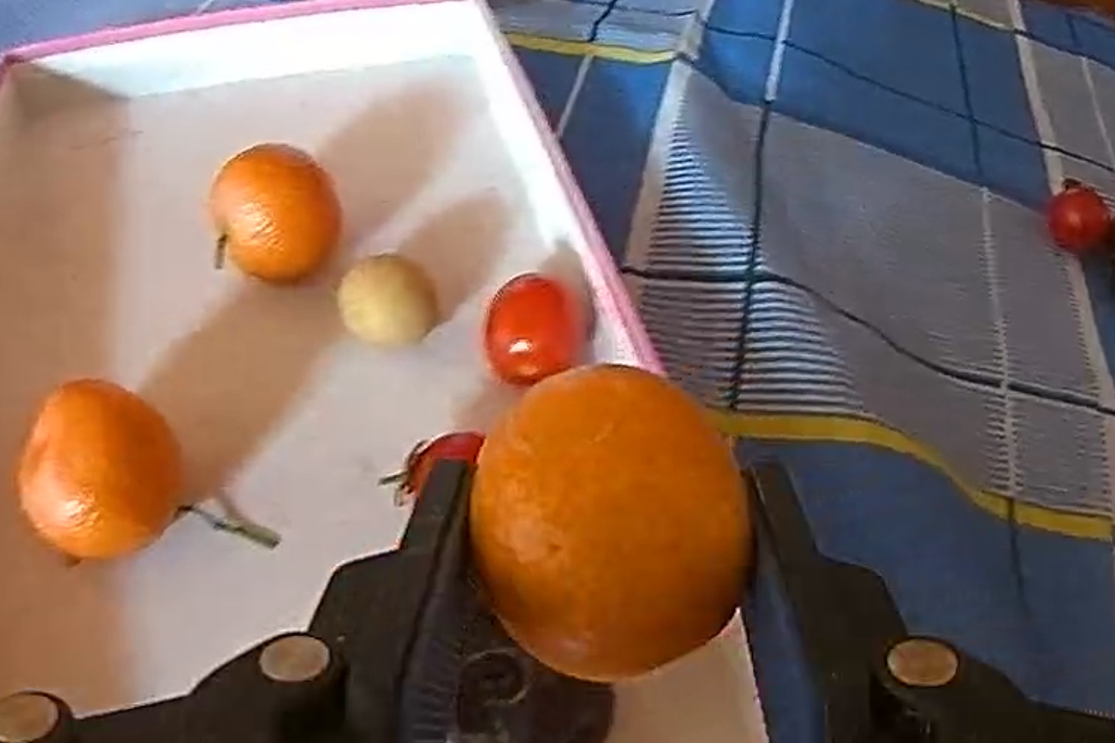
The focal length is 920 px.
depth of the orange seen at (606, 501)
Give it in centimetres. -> 10.4 cm
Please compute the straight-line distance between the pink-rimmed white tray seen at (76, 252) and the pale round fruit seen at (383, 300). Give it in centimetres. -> 11.2 cm
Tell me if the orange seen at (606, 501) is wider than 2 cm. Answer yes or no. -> Yes
